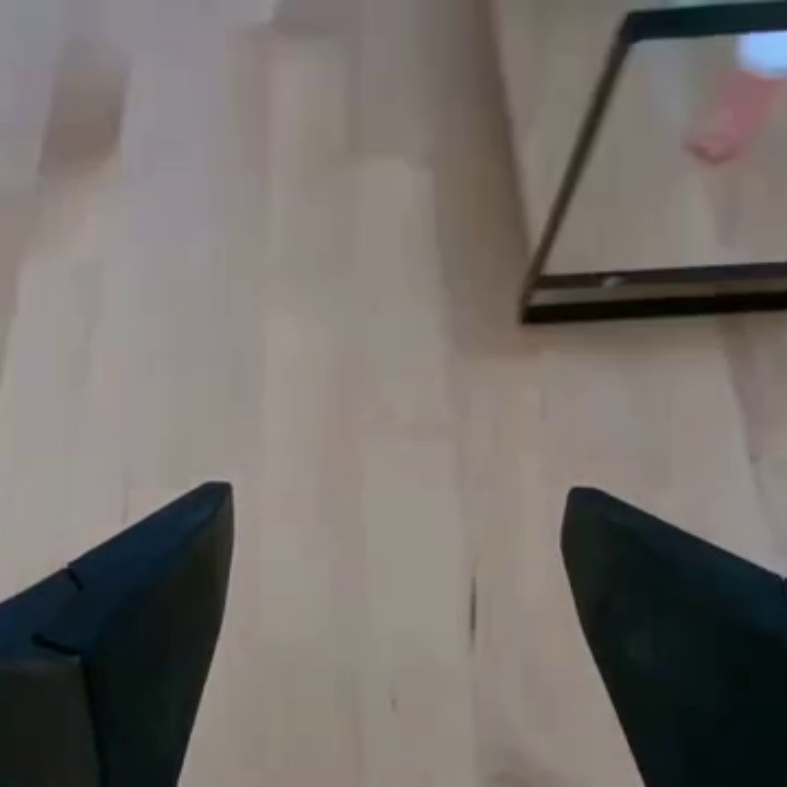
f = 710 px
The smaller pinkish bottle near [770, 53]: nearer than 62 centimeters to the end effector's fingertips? yes
